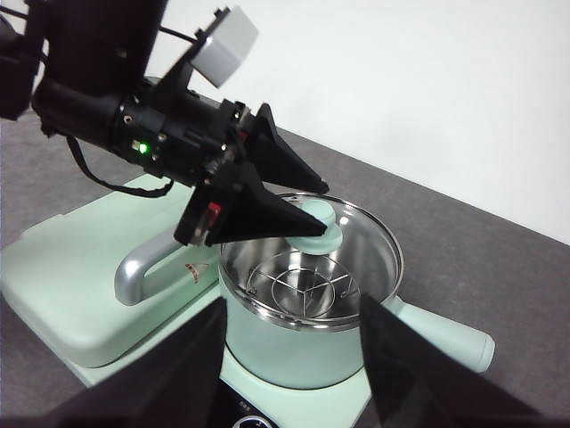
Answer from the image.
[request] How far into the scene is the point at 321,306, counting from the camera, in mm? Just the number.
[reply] 365
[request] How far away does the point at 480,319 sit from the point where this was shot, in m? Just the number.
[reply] 0.488
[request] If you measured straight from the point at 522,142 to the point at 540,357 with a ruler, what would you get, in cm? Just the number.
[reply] 30.9
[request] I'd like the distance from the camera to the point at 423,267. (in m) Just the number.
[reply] 0.552
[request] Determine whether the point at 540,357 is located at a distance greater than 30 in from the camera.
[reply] Nope
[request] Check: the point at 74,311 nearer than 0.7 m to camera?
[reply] Yep
